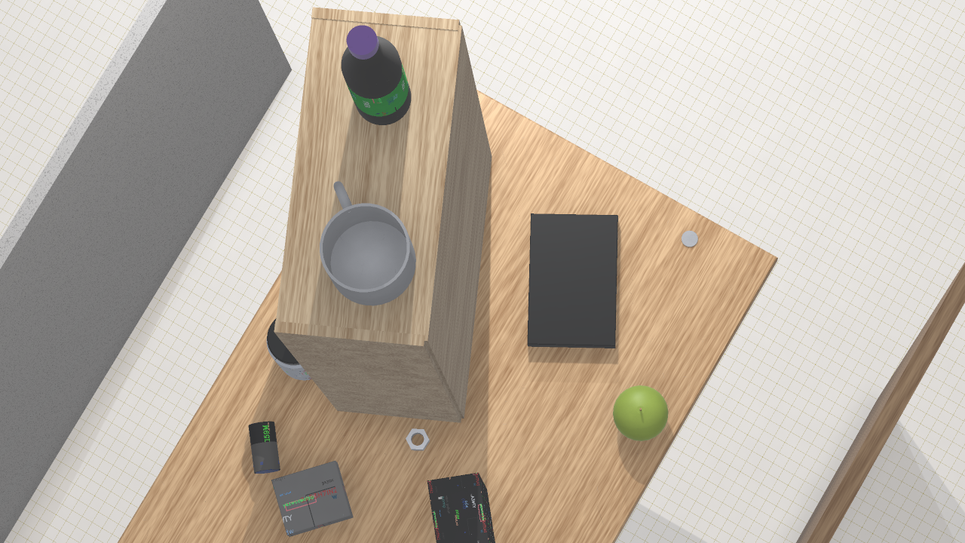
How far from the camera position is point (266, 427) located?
3463 mm

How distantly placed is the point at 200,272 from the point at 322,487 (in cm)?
83.5

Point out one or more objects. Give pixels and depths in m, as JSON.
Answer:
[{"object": "battery", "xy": [264, 447], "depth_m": 3.457}, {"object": "nut", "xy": [415, 432], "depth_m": 3.470}]

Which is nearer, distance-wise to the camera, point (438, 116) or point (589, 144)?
point (438, 116)

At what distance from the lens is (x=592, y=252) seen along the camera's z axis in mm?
3491

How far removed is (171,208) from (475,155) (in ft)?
2.887

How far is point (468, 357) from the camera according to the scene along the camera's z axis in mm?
3463

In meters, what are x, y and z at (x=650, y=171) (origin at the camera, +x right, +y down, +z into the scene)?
(0.255, -0.151, 4.196)

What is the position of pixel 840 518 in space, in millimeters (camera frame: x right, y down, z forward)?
(374, 258, 2893)

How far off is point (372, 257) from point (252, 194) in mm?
1363

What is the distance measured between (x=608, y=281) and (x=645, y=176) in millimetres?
734

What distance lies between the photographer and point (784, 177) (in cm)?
418.3

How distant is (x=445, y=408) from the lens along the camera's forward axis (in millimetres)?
3356

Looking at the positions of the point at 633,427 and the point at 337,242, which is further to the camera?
the point at 633,427

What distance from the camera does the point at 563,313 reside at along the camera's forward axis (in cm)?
347.9

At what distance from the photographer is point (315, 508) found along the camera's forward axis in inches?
135.56

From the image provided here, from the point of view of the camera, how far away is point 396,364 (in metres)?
3.024
